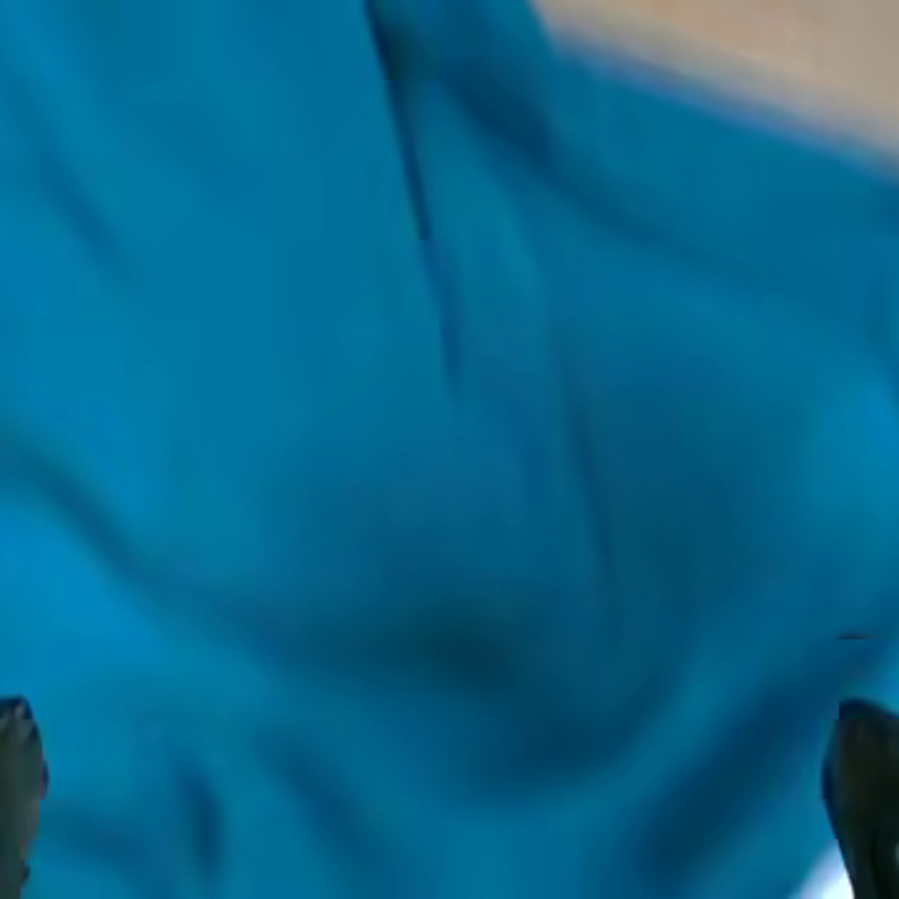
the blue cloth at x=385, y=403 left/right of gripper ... left
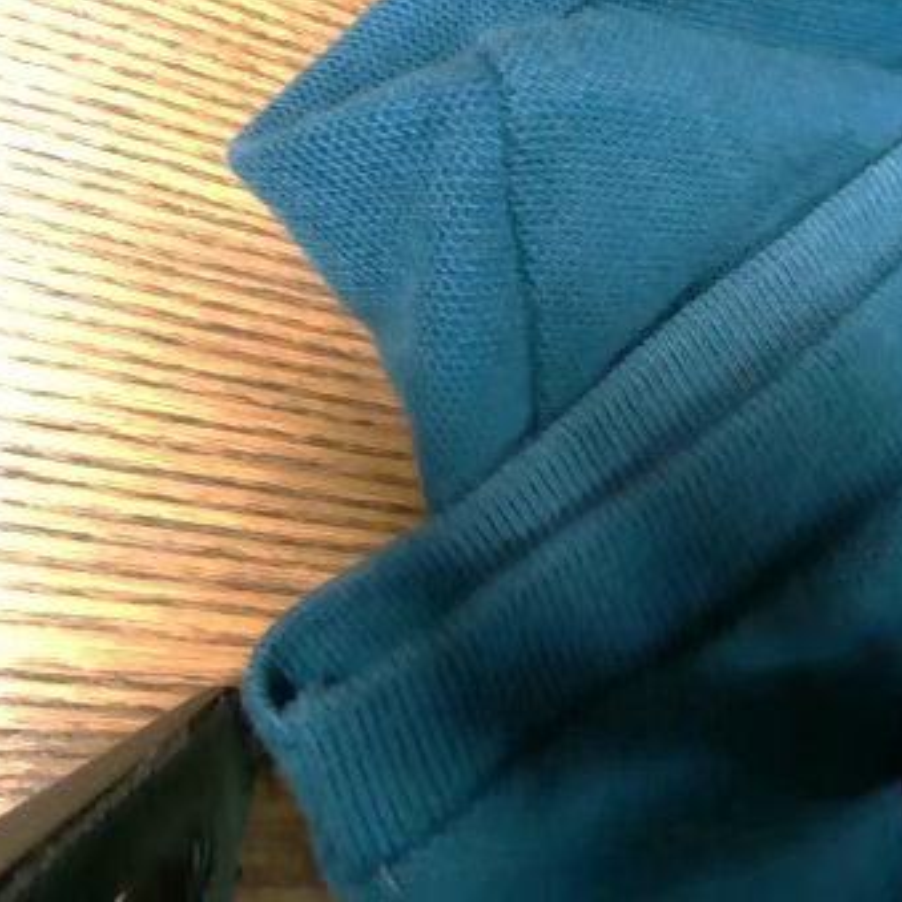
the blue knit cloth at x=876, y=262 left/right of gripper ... right
